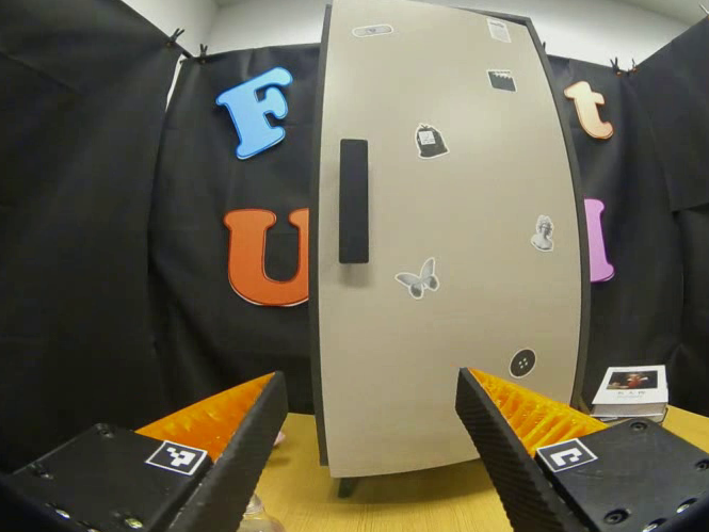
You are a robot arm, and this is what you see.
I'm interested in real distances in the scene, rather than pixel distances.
- the point at (212, 242) to the point at (240, 37) dist: 1.216 m
- estimated depth of the point at (199, 2): 1.120 m
- the point at (212, 251) distance from lens: 0.849 m
- the point at (141, 107) depth from viewpoint: 0.720 m
- which farther the point at (240, 37) vs the point at (224, 379): the point at (240, 37)
- the point at (141, 107) to the point at (224, 379) dist: 0.889 m
- the point at (163, 392) camera depth: 0.813 m
- the point at (212, 242) z-depth: 0.850 m
